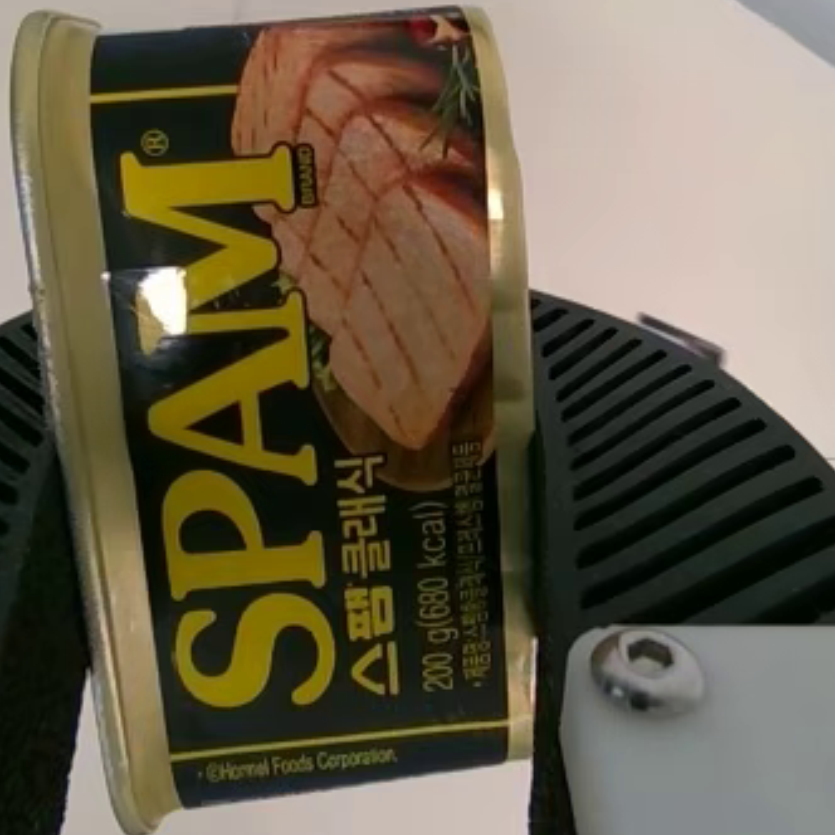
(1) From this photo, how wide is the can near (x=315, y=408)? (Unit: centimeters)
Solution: approximately 4.7cm
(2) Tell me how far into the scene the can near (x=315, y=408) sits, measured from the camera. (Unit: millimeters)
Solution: approximately 95mm
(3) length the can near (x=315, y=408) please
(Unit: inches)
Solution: approximately 3.1in
